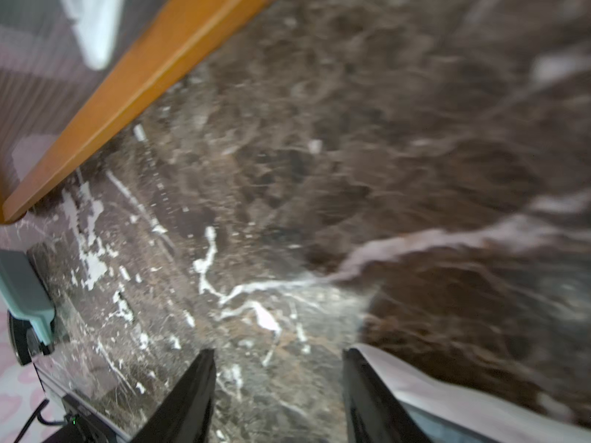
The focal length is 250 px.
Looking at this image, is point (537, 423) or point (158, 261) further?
point (158, 261)

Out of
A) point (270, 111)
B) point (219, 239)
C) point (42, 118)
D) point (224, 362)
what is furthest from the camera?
point (42, 118)

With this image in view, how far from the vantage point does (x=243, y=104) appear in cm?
11.2

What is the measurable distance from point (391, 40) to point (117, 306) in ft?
0.942

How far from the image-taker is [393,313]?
0.101 m

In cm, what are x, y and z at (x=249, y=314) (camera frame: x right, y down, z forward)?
(-2.7, 5.0, 14.2)

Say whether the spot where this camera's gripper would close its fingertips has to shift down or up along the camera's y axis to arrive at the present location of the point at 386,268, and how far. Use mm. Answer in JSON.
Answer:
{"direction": "up", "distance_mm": 34}

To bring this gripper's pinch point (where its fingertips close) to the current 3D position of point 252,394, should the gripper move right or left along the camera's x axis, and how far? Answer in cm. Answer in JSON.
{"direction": "left", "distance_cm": 2.1}

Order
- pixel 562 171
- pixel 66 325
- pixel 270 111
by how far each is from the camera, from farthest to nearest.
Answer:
pixel 66 325, pixel 270 111, pixel 562 171

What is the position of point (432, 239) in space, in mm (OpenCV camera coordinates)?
(47, 6, 89)

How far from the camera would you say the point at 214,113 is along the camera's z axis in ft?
0.398

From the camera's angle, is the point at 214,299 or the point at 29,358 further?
the point at 29,358

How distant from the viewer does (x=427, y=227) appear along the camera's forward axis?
89mm

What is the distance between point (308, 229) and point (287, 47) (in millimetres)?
69

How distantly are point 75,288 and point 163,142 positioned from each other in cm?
26.2

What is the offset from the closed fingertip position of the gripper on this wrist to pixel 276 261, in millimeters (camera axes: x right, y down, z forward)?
(-3, -32, 29)

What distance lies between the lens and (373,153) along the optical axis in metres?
0.092

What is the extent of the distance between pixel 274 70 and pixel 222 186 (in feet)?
0.189

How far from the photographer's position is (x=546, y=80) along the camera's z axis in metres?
0.069

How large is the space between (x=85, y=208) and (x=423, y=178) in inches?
10.75

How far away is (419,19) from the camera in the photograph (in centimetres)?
7.7

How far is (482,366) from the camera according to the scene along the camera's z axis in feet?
0.298

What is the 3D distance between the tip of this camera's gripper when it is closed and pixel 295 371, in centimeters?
4.7

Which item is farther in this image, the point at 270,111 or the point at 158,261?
the point at 158,261

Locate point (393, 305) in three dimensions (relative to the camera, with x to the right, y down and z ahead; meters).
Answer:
(0.038, 0.031, 0.101)

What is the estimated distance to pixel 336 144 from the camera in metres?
0.097

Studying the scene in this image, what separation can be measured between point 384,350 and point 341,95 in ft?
0.317
